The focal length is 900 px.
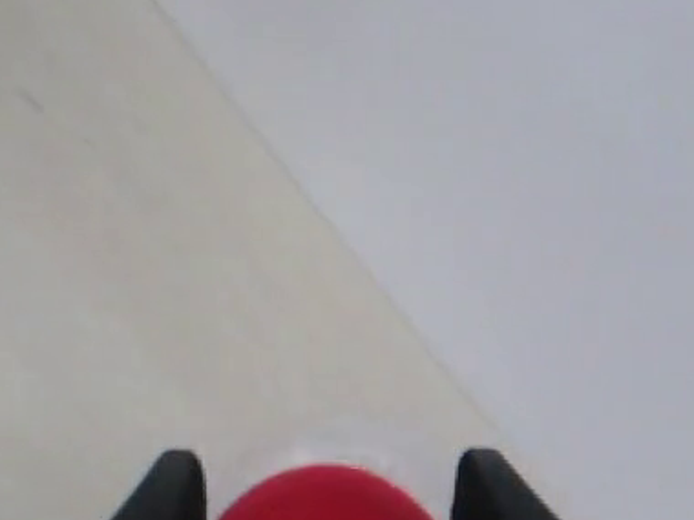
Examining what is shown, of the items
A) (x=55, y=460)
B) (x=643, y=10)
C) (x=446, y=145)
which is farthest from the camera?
(x=446, y=145)

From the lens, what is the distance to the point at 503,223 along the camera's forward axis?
0.50m

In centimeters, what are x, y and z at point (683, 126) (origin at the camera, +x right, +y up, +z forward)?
(16.0, 6.3, 43.5)

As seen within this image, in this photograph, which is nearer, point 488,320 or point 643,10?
point 643,10

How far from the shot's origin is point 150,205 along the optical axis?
1.407 feet

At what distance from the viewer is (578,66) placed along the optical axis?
0.43 meters

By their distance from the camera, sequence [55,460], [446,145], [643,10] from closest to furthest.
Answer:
[55,460], [643,10], [446,145]

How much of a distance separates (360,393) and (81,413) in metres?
0.20

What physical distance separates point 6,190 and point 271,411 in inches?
6.45

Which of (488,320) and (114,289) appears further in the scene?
(488,320)

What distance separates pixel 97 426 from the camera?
13.97 inches

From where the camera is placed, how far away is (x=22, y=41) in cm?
40.2

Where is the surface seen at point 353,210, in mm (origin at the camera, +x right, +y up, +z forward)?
(4, 29, 527)

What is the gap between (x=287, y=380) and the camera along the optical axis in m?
0.46

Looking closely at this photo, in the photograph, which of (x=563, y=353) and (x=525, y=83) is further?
(x=563, y=353)

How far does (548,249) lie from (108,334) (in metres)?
0.25

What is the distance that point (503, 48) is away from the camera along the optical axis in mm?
438

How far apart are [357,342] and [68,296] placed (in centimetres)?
20.1

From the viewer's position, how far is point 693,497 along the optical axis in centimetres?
59.4

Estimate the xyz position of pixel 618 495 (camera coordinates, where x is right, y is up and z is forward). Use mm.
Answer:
(184, -160, 615)

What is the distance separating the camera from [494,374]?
0.58m

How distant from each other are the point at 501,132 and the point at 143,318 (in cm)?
20.5

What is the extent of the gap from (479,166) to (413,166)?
36 millimetres
